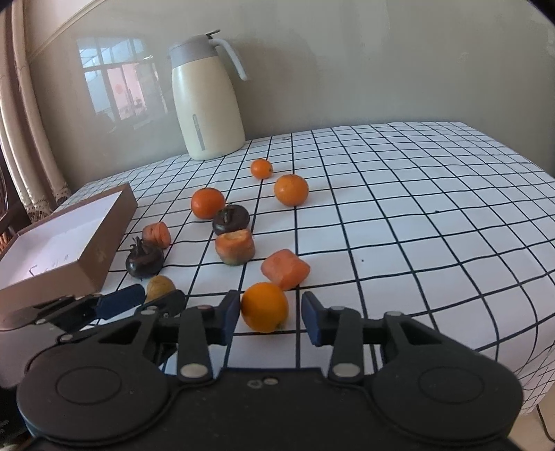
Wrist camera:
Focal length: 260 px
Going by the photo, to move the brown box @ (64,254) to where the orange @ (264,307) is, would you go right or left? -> right
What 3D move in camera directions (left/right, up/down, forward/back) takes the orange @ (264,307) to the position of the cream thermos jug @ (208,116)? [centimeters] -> 11.9 to the left; 27.9 up; 30.8 forward
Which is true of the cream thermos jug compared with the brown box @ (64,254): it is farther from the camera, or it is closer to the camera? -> farther
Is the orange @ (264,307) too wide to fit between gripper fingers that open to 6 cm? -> no
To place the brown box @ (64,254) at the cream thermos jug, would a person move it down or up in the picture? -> up
